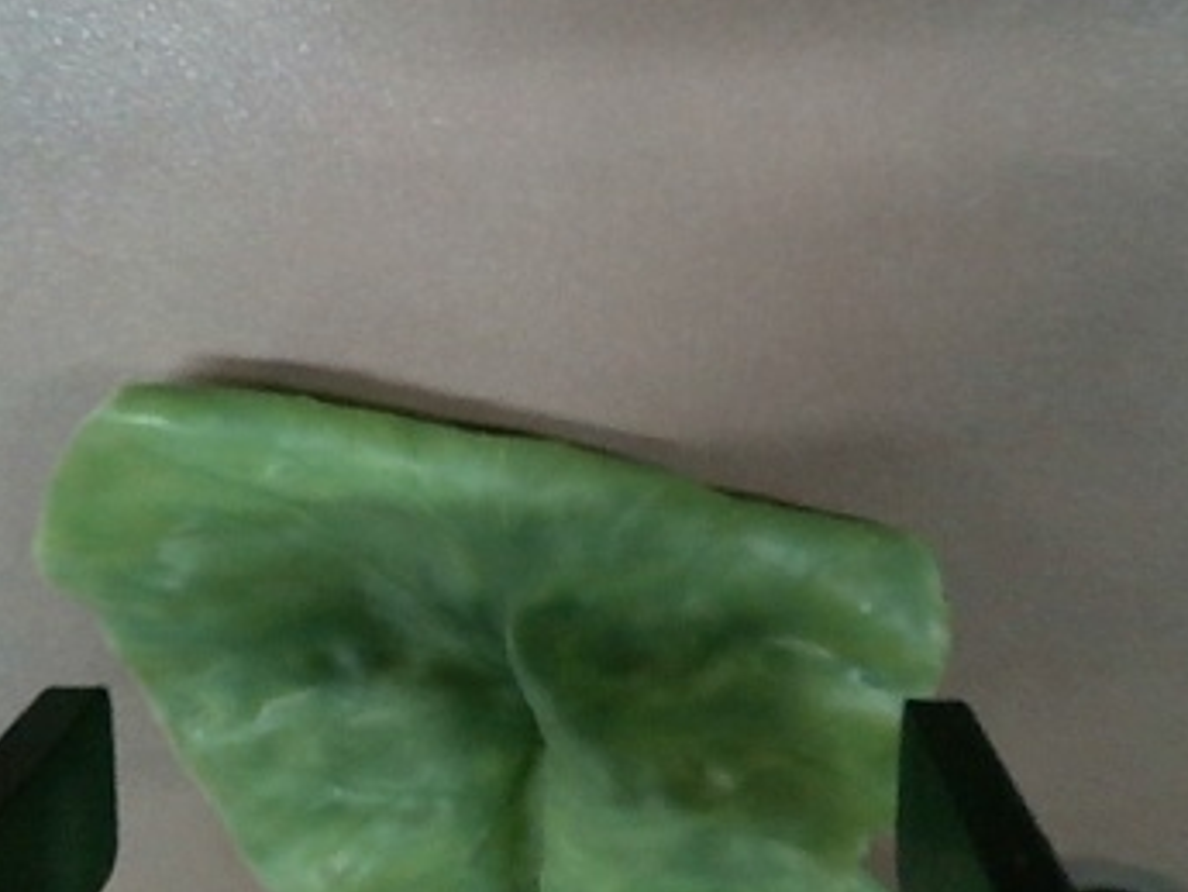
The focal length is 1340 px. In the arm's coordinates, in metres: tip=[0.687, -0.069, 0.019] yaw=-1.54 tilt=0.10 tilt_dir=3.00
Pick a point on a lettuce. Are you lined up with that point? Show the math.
Lettuce: at (518, 676)
Where the gripper would land: (517, 703)
Gap right in the image: about 0.000 m
Gap up in the image: about 0.003 m
Image right, in the arm's axes = (cos(yaw), sin(yaw)) = (cos(-1.54), sin(-1.54)) = (0.031, -1.000)
Image up, in the arm's axes = (-sin(yaw), cos(yaw)) = (1.000, 0.031)
Move = gap right * image right + gap up * image up = 0.000 * (0.031, -1.000) + 0.003 * (1.000, 0.031) = (0.003, 0.000) m
Target = tip + move = (0.687, -0.069) + (0.003, 0.000) = (0.690, -0.069) m
Length of the move = sqrt(0.003^2 + 0.000^2) = 0.003 m
Lined up (within 0.02 m)? 0.003 < 0.02, so yes
